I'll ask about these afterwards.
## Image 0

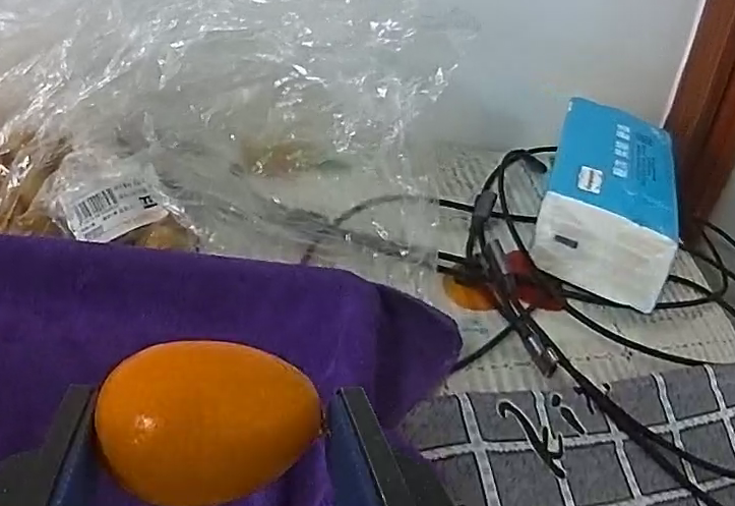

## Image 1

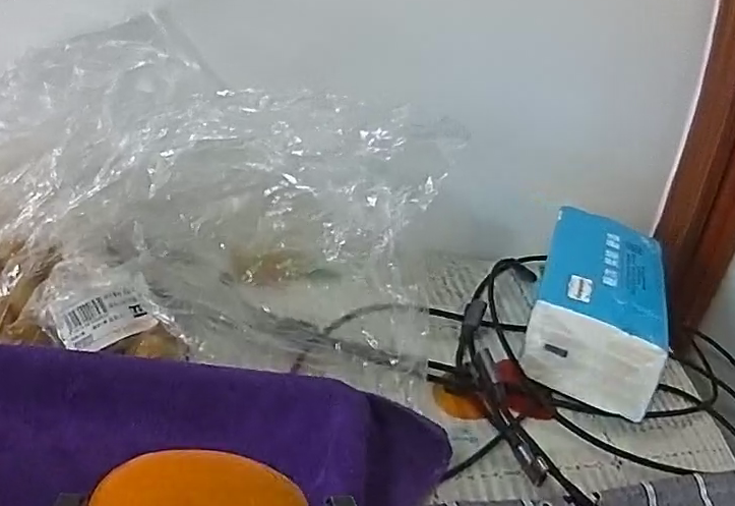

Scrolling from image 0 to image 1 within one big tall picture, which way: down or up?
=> up
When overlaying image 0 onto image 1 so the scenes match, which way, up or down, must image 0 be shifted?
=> down
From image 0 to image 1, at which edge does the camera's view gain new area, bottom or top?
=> top
